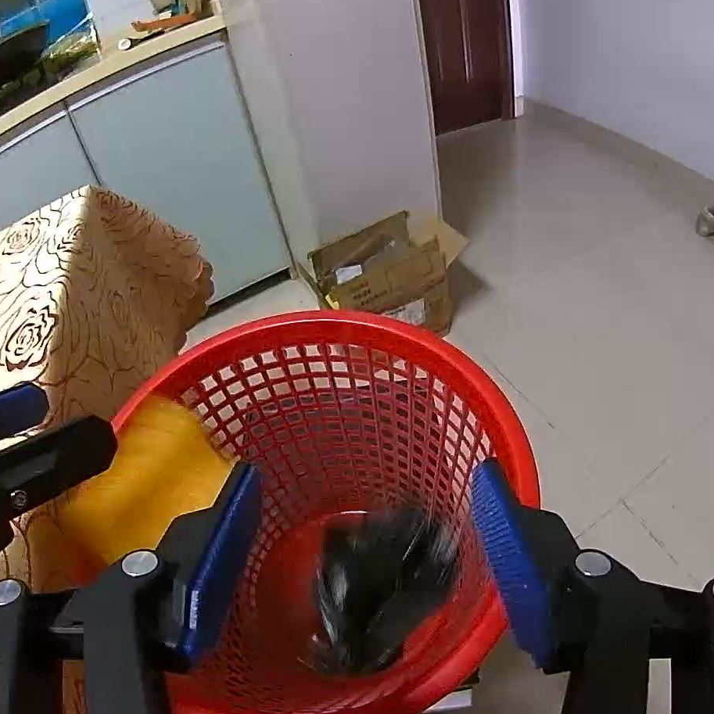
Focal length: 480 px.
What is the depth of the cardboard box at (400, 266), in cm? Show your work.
True size ≈ 27.9 cm
Edge pixels: (320, 247), (446, 278)
Size in pixels = √((446 − 320)² + (278 − 247)²) = 130 px
Distance from the camera = focal length × true size ÷ size in pixels = 480 × 27.9 ÷ 130 = 103.0 cm
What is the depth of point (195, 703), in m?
0.13
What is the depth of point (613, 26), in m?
1.33
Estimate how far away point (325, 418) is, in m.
0.29
